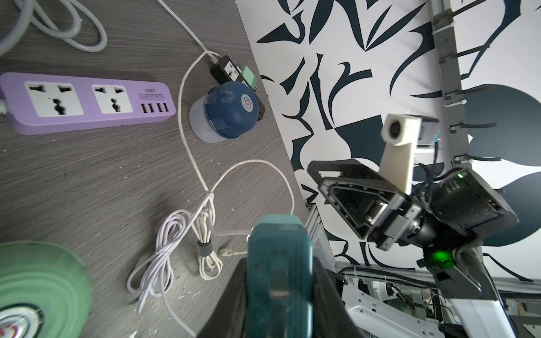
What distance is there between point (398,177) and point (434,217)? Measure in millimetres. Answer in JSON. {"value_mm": 84}
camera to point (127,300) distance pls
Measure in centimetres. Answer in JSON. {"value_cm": 24.0}
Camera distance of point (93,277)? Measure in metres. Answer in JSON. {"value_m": 0.218}
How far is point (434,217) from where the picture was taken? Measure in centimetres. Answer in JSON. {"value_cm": 24.2}
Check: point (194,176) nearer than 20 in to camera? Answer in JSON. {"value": true}
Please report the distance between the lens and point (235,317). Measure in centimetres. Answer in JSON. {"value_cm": 6.4}
